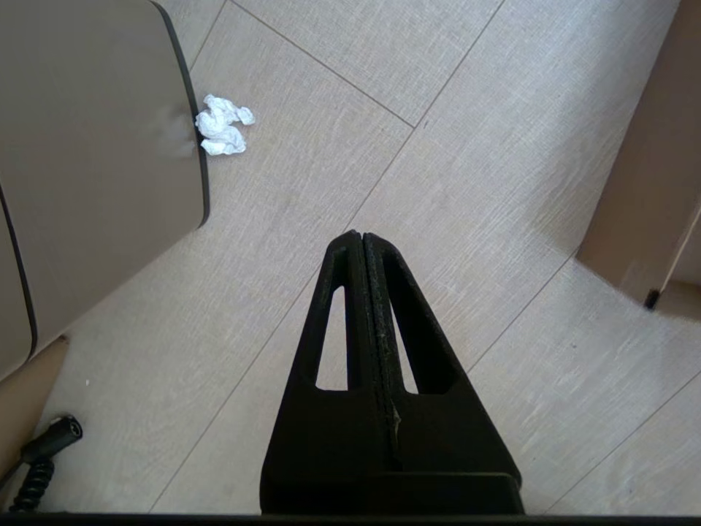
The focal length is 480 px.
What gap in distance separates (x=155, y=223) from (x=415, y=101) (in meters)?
0.262

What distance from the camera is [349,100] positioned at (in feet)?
1.494

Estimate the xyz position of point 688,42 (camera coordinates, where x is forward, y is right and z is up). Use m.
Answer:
(0.399, 0.271, 0.177)

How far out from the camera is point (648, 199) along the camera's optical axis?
40.7cm

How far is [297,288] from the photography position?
51.5cm

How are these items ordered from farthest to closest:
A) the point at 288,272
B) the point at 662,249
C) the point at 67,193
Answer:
the point at 288,272, the point at 662,249, the point at 67,193

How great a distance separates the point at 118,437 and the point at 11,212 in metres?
0.473

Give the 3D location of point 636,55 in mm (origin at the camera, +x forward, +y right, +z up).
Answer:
(440, 254, 186)

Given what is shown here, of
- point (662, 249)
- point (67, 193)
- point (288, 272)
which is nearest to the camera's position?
point (67, 193)

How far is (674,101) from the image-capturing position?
40.2cm

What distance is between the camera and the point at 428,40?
439mm

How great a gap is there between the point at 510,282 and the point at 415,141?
0.178m

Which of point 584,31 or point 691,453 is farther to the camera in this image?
point 691,453

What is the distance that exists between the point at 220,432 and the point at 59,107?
43.9 cm

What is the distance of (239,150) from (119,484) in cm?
47.1

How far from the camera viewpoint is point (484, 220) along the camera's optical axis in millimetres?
489

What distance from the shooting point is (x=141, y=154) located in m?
0.337

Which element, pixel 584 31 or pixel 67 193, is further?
pixel 584 31

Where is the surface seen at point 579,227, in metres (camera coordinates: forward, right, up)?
(0.490, 0.228, 0.035)

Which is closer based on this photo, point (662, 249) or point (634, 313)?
point (662, 249)

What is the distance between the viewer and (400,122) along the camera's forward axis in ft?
1.513

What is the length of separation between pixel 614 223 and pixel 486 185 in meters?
0.118

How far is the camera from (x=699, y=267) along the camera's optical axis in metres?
0.496
